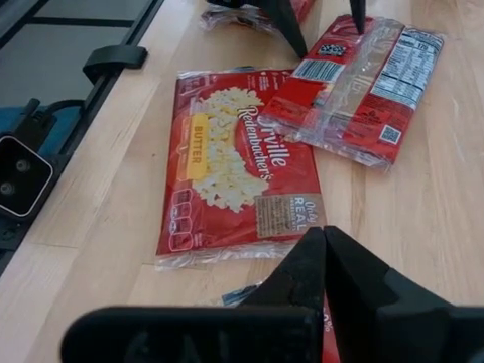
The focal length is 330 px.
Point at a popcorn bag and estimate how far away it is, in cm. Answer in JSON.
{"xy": [243, 203], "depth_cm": 20.9}
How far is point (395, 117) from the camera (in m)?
0.24
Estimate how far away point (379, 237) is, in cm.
20.4
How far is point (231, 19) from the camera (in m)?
0.33
